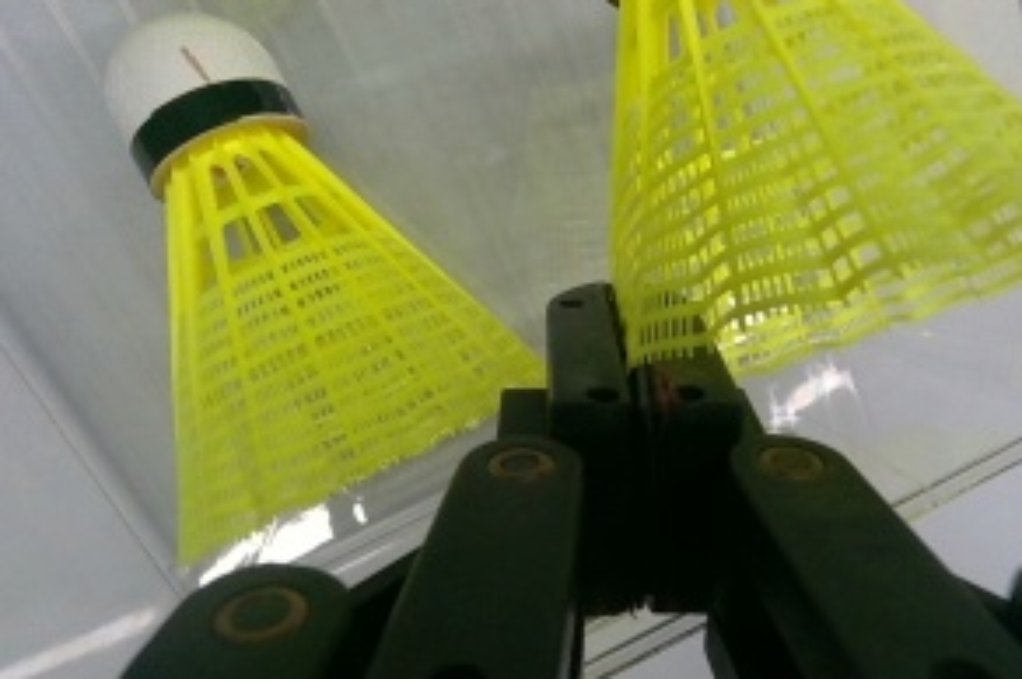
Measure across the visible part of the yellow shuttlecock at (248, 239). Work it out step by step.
Real size ≈ 7.5 cm
Edge pixels: (144, 30), (366, 475)
Apparent size = √((366 - 144)² + (475 - 30)²) = 497 px
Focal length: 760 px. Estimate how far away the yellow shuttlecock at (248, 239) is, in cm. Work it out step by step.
Depth = focal length · real size / apparent size = 760 · 7.5 / 497 = 11.5 cm
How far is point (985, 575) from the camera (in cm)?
19.9
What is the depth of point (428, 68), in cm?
14.4
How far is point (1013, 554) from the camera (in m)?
0.198
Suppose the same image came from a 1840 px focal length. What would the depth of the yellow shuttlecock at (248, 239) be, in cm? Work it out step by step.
Depth = focal length · real size / apparent size = 1840 · 7.5 / 497 = 27.8 cm
